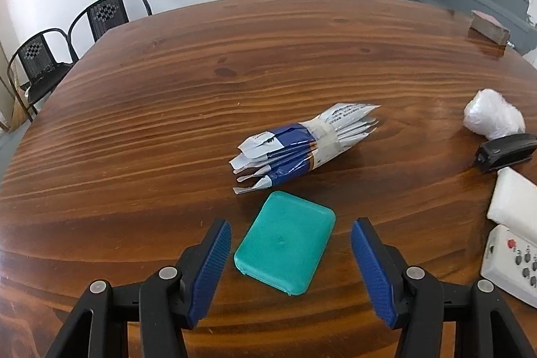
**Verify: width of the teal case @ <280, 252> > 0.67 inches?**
yep

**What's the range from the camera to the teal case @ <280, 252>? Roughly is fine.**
approximately 0.12 metres

